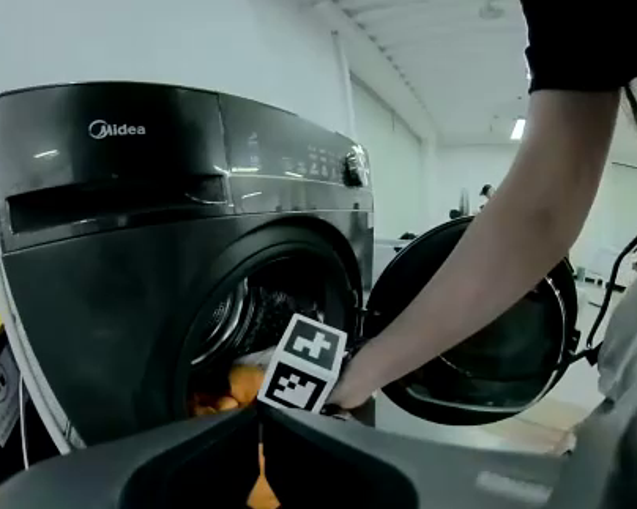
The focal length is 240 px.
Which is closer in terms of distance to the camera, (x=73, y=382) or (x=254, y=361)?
(x=73, y=382)

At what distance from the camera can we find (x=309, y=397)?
0.694ft

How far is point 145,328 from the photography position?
168mm

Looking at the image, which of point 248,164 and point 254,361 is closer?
point 248,164

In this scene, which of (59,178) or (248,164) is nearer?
(59,178)

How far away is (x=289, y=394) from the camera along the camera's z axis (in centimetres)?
21.4

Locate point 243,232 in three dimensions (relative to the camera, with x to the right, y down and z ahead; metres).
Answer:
(-0.079, -0.025, 0.245)

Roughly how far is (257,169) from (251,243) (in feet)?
0.28

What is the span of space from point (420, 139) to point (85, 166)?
5633mm

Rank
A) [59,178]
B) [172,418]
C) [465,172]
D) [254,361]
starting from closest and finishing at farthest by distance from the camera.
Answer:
[59,178] < [172,418] < [254,361] < [465,172]

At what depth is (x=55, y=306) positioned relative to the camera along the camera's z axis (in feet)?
0.35

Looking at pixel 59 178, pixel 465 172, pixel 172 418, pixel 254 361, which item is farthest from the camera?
pixel 465 172

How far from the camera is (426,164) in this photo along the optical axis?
4875 millimetres

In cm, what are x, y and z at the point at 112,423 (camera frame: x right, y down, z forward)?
(-19.0, 15.9, 13.5)

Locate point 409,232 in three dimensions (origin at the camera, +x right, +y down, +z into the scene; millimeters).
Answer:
(1495, -379, 3991)

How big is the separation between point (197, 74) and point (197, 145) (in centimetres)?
106.3

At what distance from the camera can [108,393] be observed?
0.447ft

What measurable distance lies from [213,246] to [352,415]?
0.831 ft

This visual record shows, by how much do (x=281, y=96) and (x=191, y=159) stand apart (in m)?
1.40

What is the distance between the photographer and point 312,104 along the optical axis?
1564 millimetres

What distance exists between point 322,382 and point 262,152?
0.26m

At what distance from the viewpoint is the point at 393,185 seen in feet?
10.75

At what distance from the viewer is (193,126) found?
0.20 metres
